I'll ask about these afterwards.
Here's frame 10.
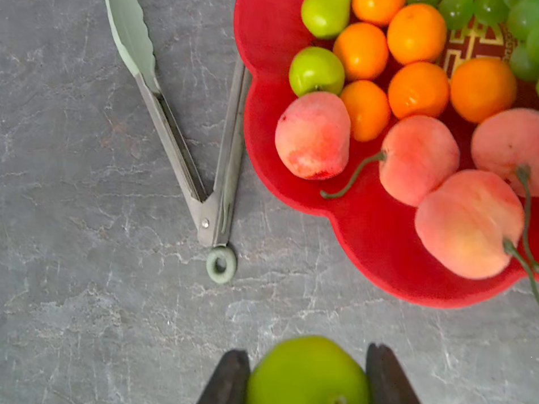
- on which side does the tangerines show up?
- right
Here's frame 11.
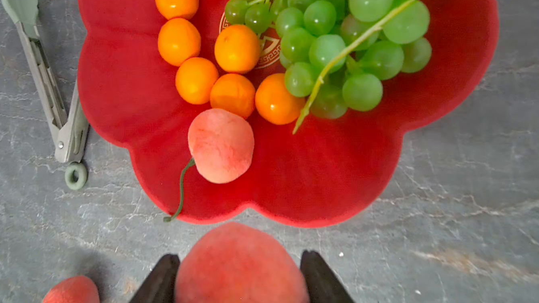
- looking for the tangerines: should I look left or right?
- left
